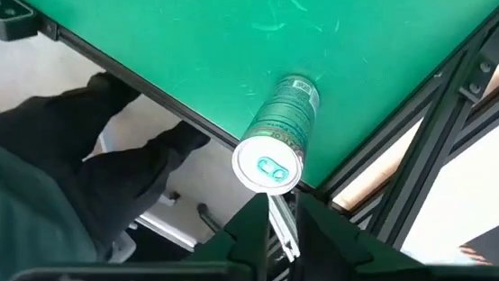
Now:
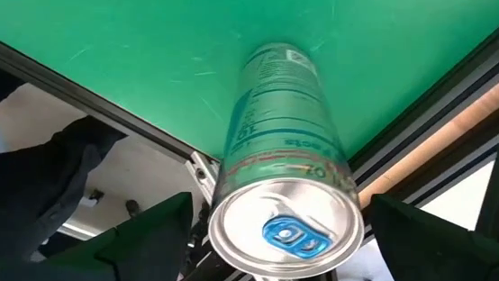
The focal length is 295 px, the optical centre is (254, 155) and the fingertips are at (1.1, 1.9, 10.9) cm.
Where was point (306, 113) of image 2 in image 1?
[288, 114]
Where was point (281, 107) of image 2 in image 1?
[277, 110]
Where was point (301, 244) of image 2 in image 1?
[275, 171]
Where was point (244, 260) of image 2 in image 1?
[250, 180]
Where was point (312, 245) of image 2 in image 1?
[280, 175]
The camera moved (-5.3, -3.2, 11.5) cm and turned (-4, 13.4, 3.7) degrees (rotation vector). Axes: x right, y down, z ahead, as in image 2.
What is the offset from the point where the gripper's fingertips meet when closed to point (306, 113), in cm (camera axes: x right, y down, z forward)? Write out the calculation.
Match in image 1: (288, 114)
Lens distortion: small
Corrected for the turn = (288, 114) rotated by (4, -13.4, -3.7) degrees = (215, 93)
Shift in x = 215 - 306 = -91 px
Pixels from centre = 215 - 254 = -39 px
Depth = (focal length * move right - pixels from centre * move ahead) / shift = (295 * (-5.3) - (-39) * 11.5) / (-91) = (-1563.5 - (-448.5)) / (-91) = -1115 / (-91) = 12.3 cm
Right of the camera = (x - centre x) * depth / focal length = (306 - 254) * 12.3 / 295 = 2.2 cm
Down from the camera = (y - centre y) * depth / focal length = (113 - 155) * 12.3 / 295 = -1.8 cm
Offset = (right, down, depth) - fingertips = (2.2, -1.8, 12.3) - (1.1, 1.9, 10.9) = (1.1, -3.7, 1.4) cm
If I closed now, would that point be between the fingertips? no
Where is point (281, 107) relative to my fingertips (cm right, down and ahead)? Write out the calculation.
Match in image 1: (277, 110)
Lens distortion: small
Corrected for the turn = (277, 110) rotated by (4, -13.4, -3.7) degrees = (204, 89)
Shift in x = 204 - 281 = -77 px
Pixels from centre = 204 - 254 = -50 px
Depth = (focal length * move right - pixels from centre * move ahead) / shift = (295 * (-5.3) - (-50) * 11.5) / (-77) = (-1563.5 - (-575)) / (-77) = -988.5 / (-77) = 12.8 cm
Right of the camera = (x - centre x) * depth / focal length = (281 - 254) * 12.8 / 295 = 1.2 cm
Down from the camera = (y - centre y) * depth / focal length = (107 - 155) * 12.8 / 295 = -2.1 cm
Offset = (right, down, depth) - fingertips = (1.2, -2.1, 12.8) - (1.1, 1.9, 10.9) = (0.1, -4.0, 1.9) cm
If I closed now, would that point be between the fingertips? no
